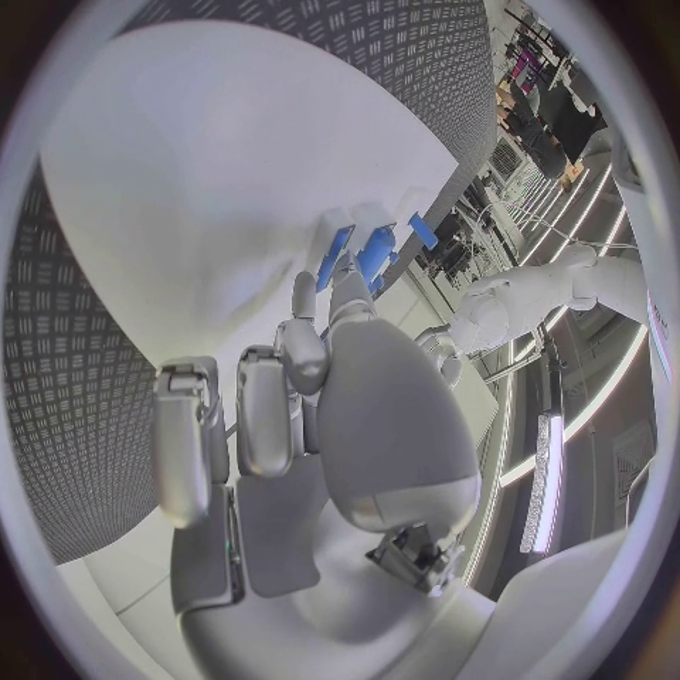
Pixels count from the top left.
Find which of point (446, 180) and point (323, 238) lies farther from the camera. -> point (446, 180)
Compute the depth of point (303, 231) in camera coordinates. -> 10.5 centimeters
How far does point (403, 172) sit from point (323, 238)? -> 9.2 centimeters
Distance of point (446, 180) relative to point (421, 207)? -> 7.6 centimeters
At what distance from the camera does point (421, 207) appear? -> 23.4 centimeters
